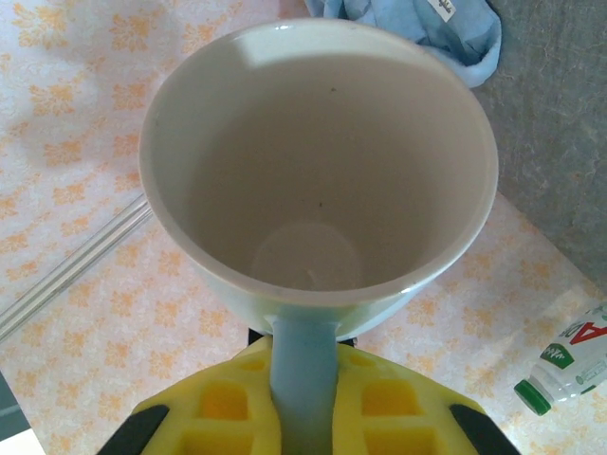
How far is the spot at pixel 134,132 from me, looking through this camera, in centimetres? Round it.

~57 cm

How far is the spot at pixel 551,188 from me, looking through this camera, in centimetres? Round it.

~47 cm

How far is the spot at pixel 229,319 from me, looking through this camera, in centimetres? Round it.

~67 cm

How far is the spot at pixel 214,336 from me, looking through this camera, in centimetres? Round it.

~67 cm

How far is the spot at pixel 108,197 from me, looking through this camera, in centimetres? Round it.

~66 cm

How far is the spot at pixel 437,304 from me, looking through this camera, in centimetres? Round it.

~63 cm

